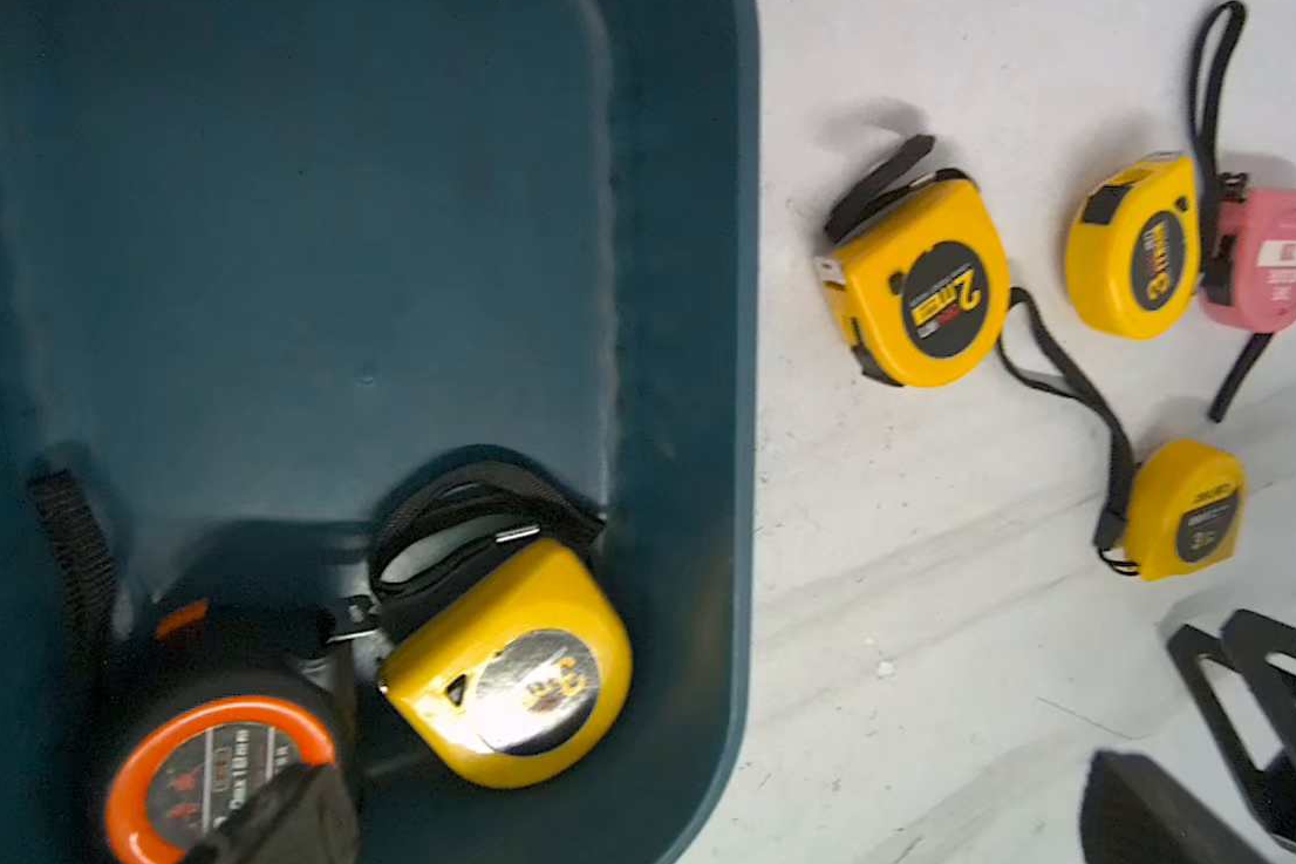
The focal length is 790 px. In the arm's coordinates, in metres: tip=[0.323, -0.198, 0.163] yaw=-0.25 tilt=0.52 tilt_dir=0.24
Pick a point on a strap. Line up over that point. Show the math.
Strap: at (1071, 386)
Going straight down, the gripper lands at: (454, 421)
Offset right in the image ≈ 0.245 m
Offset up in the image ≈ -0.022 m (measured parallel to the ground, though from here the point appears above the landing spot)
Image right, in the arm's axes = (cos(yaw), sin(yaw)) = (cos(-0.25), sin(-0.25)) = (0.969, -0.247)
Image up, in the arm's axes = (-sin(yaw), cos(yaw)) = (0.247, 0.969)
Move = offset right · image right + offset up · image up = 0.245 · (0.969, -0.247) + (-0.022) · (0.247, 0.969) = (0.232, -0.082) m
Goal = tip + move = (0.323, -0.198) + (0.232, -0.082) = (0.555, -0.280) m
Distance to move = √(0.232² + (-0.082)²) = 0.246 m
Already lined up (within 0.02 m)? 0.246 ≥ 0.02, so no
